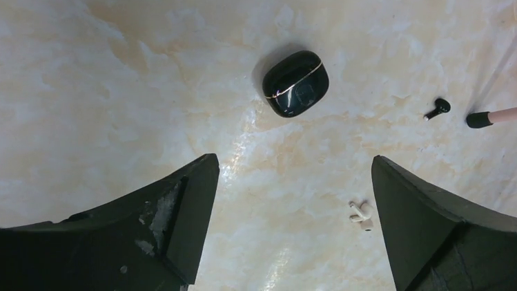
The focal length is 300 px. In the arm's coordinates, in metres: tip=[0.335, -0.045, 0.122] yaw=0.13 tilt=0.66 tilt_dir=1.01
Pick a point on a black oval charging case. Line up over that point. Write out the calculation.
Black oval charging case: at (297, 79)
Going straight down, the gripper lands at: (233, 105)
Error right in the picture ~ 0.043 m
Error up in the picture ~ 0.022 m
Picture right, in the arm's axes = (cos(yaw), sin(yaw)) = (cos(0.13), sin(0.13)) = (0.992, 0.130)
Picture up, in the arm's axes = (-sin(yaw), cos(yaw)) = (-0.130, 0.992)
Move = error right * picture right + error up * picture up = 0.043 * (0.992, 0.130) + 0.022 * (-0.130, 0.992) = (0.040, 0.027) m
Target = tip + move = (0.335, -0.045) + (0.040, 0.027) = (0.375, -0.018) m
Distance to move = sqrt(0.040**2 + 0.027**2) = 0.048 m
Already lined up (within 0.02 m)? 0.048 >= 0.02, so no
